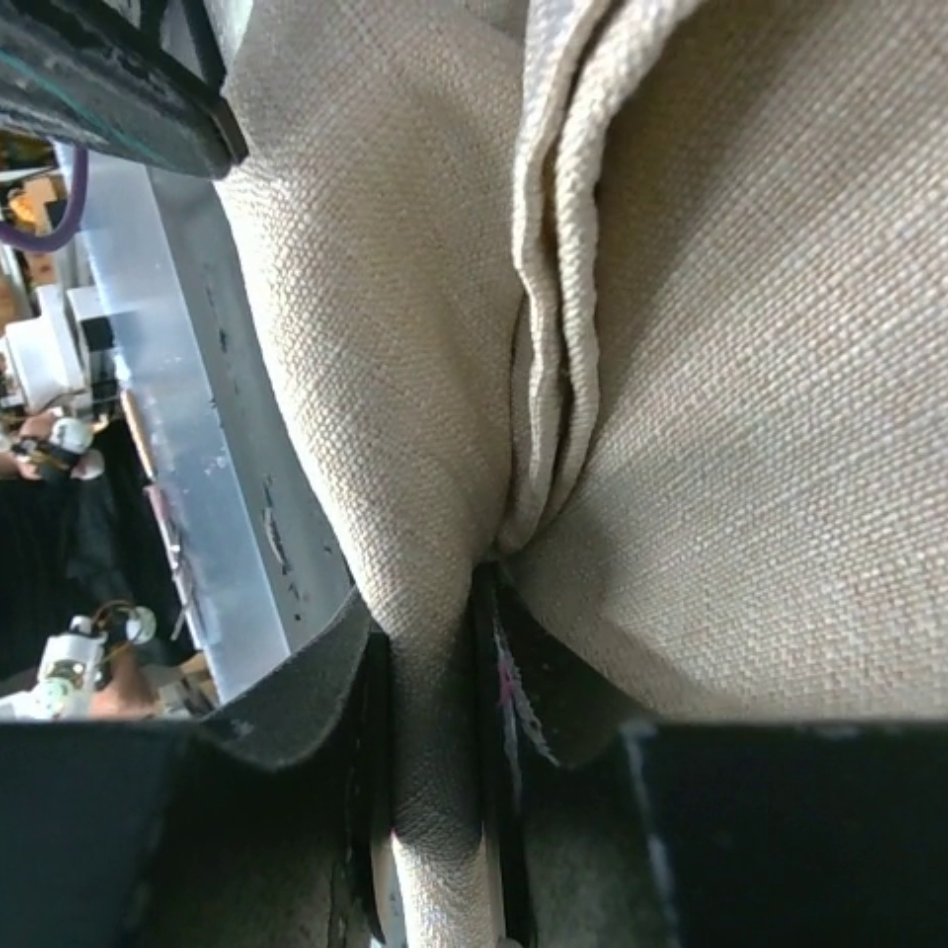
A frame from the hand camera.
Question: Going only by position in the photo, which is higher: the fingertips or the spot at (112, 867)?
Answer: the fingertips

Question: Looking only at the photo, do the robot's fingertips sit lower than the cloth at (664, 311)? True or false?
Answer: true

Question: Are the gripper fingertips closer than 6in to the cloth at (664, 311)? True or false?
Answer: true

